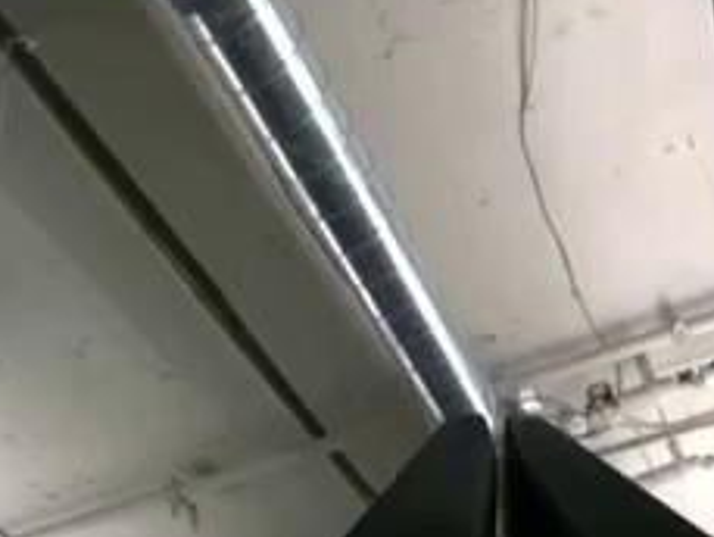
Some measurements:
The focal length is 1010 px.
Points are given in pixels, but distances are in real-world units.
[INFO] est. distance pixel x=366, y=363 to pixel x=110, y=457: 0.85 m
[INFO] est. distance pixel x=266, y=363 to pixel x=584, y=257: 0.90 m
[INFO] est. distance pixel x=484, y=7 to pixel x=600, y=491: 2.04 m
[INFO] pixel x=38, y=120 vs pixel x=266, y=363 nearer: Pixel x=38, y=120
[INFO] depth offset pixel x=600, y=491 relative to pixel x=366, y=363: -2.74 m
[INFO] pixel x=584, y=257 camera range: 2.54 m
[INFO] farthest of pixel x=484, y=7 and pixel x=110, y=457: Pixel x=110, y=457
